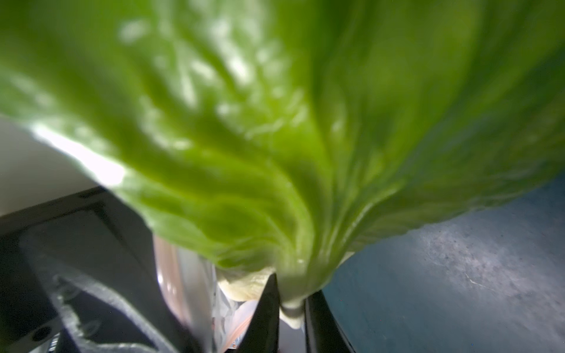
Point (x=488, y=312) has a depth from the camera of 14.3 centimeters.
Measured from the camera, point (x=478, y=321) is 15.0 centimeters away.
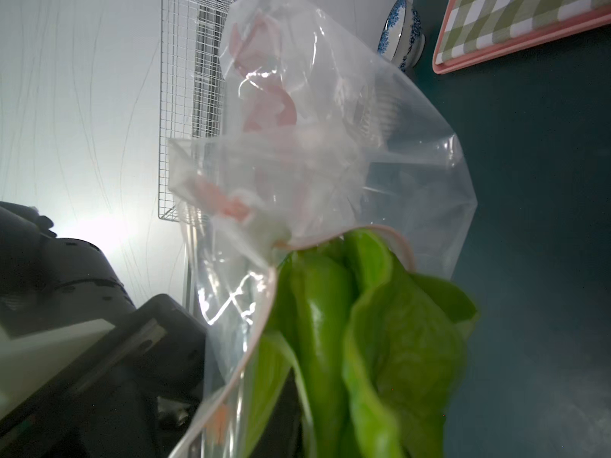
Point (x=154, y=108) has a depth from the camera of 57.7 centimeters.
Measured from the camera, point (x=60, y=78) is 55.4 centimeters away.
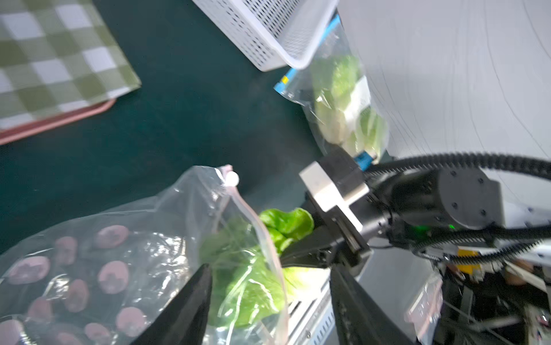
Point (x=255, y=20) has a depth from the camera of 27.4 centimeters.
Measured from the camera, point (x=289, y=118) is 42.3 centimeters away.
